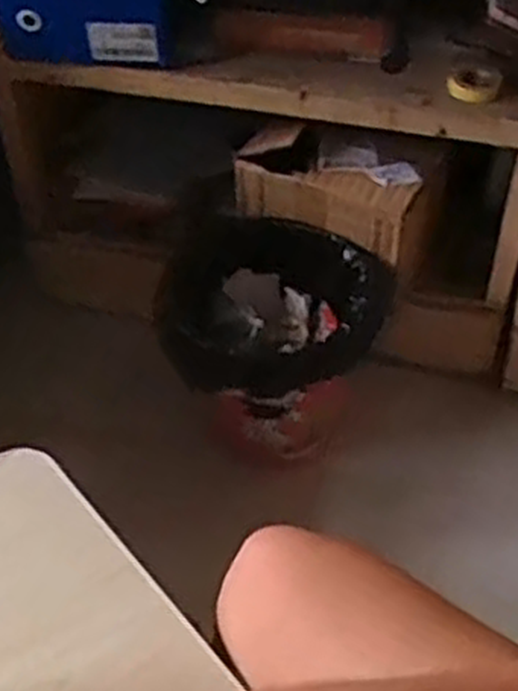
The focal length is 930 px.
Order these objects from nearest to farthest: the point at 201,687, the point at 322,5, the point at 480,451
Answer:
the point at 201,687
the point at 322,5
the point at 480,451

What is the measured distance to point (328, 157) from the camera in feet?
3.852

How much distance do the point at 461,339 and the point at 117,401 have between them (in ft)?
1.660

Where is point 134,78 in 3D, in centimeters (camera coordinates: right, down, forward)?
(-15.0, -32.1, 109.8)

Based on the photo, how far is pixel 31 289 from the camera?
132.3 cm

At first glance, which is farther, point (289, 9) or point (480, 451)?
point (480, 451)

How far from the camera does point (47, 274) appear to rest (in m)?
1.327

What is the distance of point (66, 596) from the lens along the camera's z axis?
664 mm

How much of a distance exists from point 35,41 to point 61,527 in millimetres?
639

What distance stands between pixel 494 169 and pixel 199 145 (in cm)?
41.5

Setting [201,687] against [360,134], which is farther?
[360,134]

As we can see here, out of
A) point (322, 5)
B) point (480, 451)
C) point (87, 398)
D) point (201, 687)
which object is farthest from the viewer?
point (87, 398)

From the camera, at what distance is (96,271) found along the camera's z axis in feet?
4.410

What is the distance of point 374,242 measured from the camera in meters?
1.113

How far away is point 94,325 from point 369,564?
85.8 cm

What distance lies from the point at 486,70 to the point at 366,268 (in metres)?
0.278

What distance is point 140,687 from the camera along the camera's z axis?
2.031 feet

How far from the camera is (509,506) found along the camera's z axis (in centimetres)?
120.9

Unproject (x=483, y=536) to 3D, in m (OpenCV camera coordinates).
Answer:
(0.291, 0.246, 1.211)

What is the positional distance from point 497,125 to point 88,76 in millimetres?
496

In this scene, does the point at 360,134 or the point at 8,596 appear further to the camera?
the point at 360,134

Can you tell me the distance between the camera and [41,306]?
4.398ft

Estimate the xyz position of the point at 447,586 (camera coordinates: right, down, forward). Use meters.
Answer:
(0.246, 0.314, 1.228)
